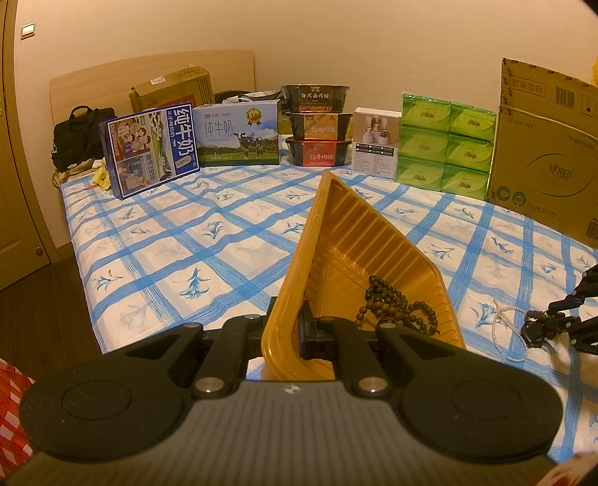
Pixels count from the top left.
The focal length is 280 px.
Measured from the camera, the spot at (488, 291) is 34.2 centimeters away.
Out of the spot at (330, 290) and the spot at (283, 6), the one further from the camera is the spot at (283, 6).
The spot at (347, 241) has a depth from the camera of 34.2 centimeters.
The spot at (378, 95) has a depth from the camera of 125.3 centimeters.
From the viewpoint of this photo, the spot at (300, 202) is 61.2 centimeters away.
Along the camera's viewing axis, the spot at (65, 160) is 93.8 centimeters out.
